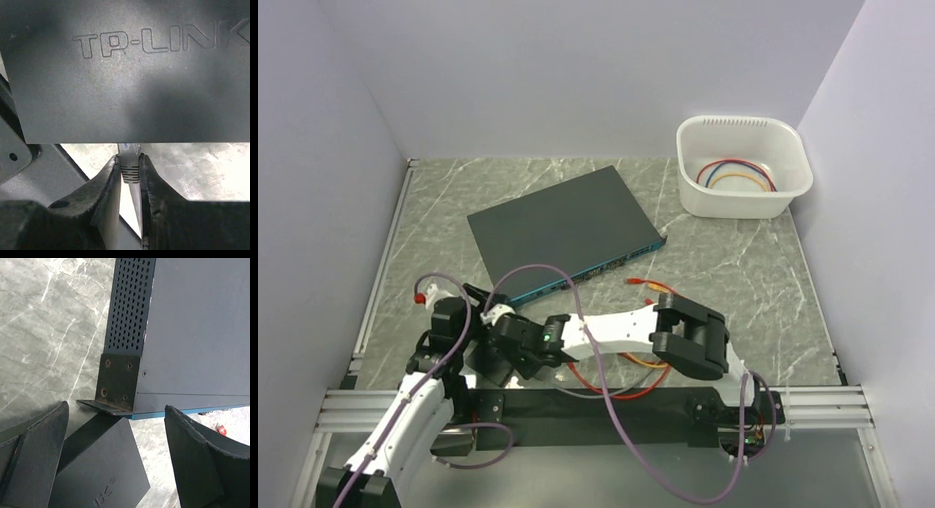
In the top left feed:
Camera-to-smaller black slab marked TP-LINK at pixel column 140, row 65 range (inches)? Reply in plain English.
It's 4.3 inches away.
Now find how far the pale grey plug at pixel column 130, row 167 is from the smaller black slab marked TP-LINK at pixel column 140, row 65. Measure in inches. Reply in plain English.
The distance is about 2.5 inches.
depth from camera for the pale grey plug at pixel column 130, row 167
Measure in inches. Reply in plain English.
It's 5.6 inches away.
Give me the depth of pixel column 236, row 133. Measure in inches. Reply in plain English.
4.4 inches from the camera.
